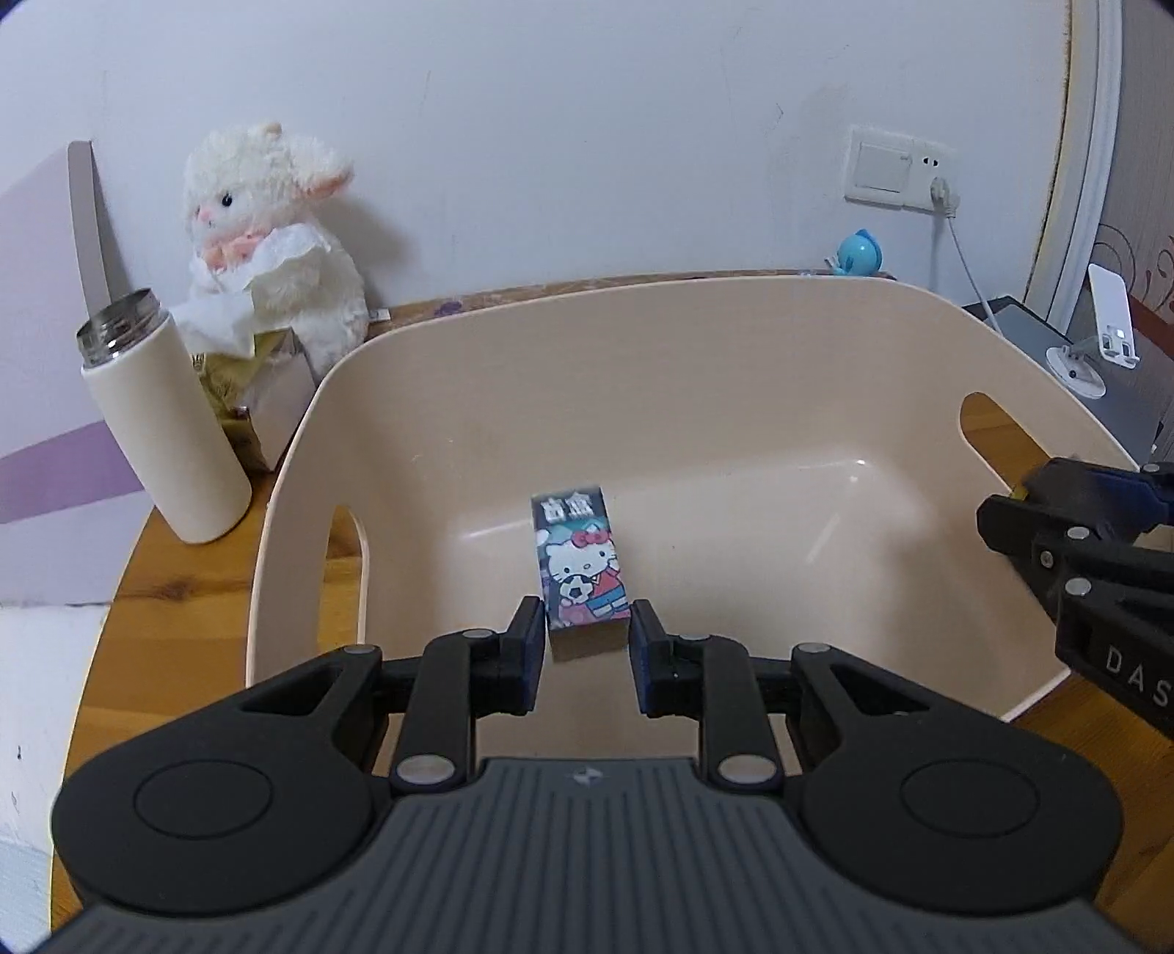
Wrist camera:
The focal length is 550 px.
Of the right or left border of the picture, which does the white plush lamb sit away from?
A) left B) right
Answer: B)
Which direction, left or right, would you tug the white plush lamb to get it farther from the middle of the image?
A) right B) left
Answer: B)
Turned upside down by a half turn, would the image show the beige plastic bin located at <784, 465> in its left half?
A) yes B) no
Answer: A)
